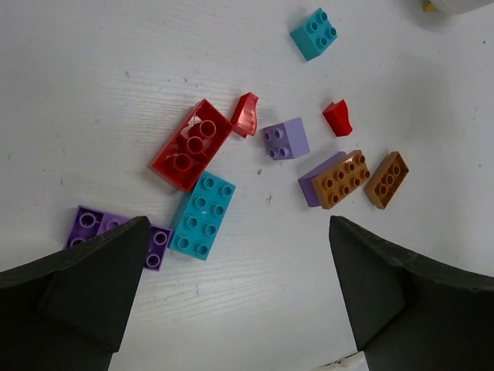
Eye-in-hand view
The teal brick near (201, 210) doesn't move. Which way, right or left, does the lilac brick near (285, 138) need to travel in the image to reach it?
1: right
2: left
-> 2
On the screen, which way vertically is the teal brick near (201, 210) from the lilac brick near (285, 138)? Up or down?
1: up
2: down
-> 2
